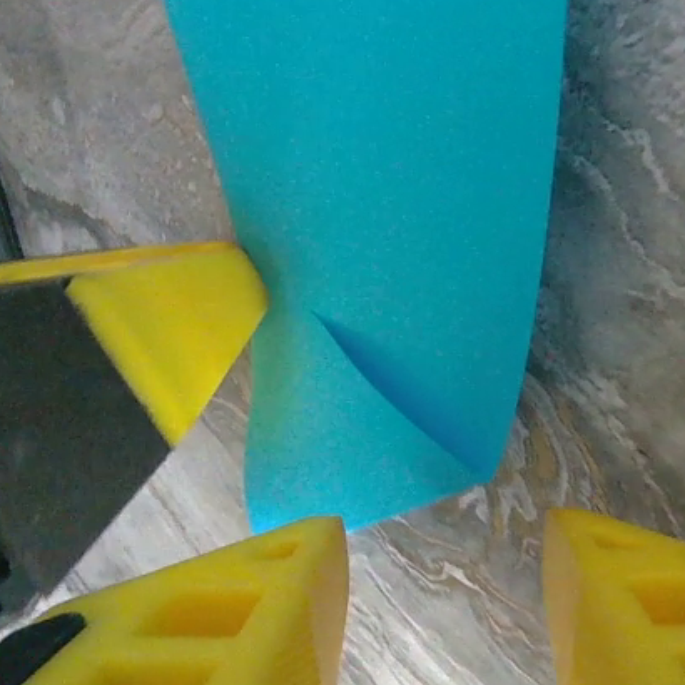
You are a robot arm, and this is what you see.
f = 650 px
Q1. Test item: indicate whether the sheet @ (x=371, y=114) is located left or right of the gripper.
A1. Left

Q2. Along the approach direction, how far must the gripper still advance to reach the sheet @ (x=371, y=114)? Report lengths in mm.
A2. 40 mm

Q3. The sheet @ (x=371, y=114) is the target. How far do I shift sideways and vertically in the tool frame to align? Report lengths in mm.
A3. Left 12 mm, then up 53 mm

